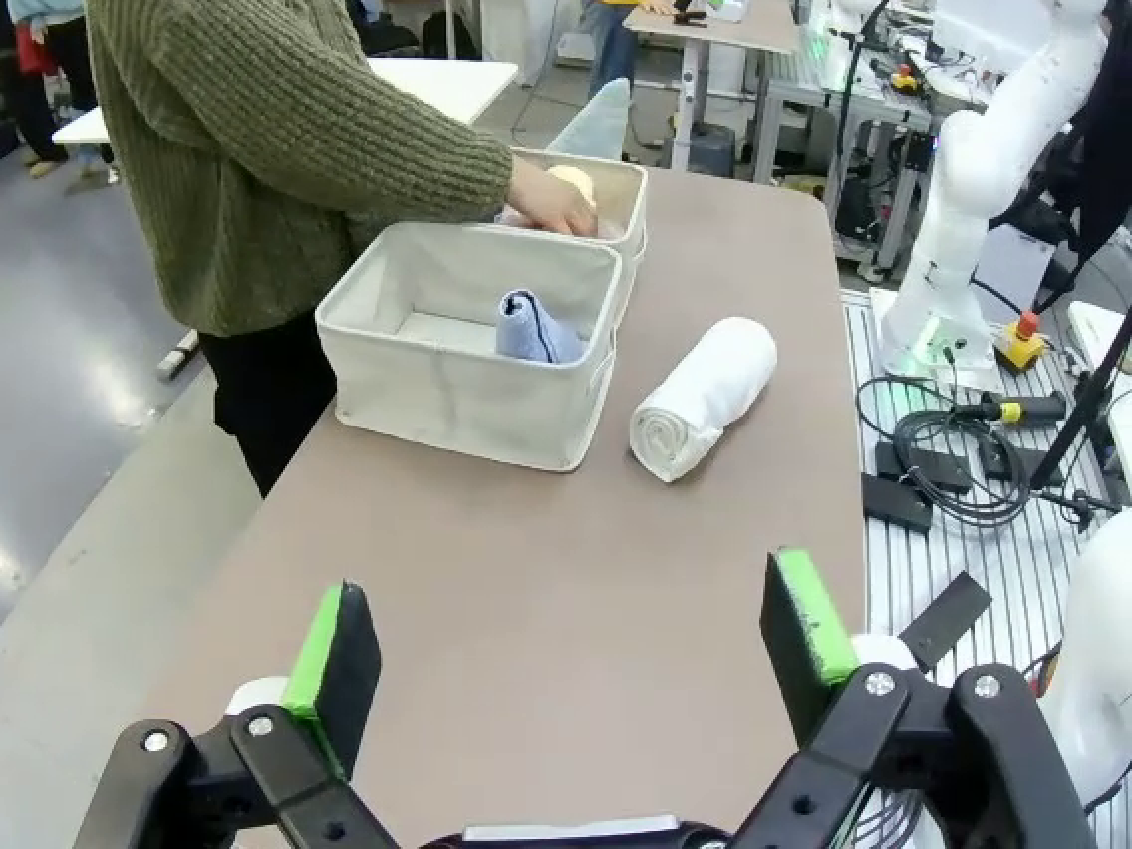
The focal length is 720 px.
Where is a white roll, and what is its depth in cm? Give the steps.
Position in the image: (722, 375)
Opposite edges: (674, 369), (732, 422)
Size in the image = sqrt((732 - 674)**2 + (422 - 369)**2) = 79 px
Actual size ~ 8.1 cm
Distance from the camera = focal length * actual size / size in the image = 720 * 8.1 / 79 = 73.8 cm
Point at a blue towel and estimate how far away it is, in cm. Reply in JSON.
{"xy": [531, 335], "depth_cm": 64.3}
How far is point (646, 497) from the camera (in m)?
0.698
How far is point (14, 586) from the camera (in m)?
1.595
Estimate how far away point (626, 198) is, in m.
0.978
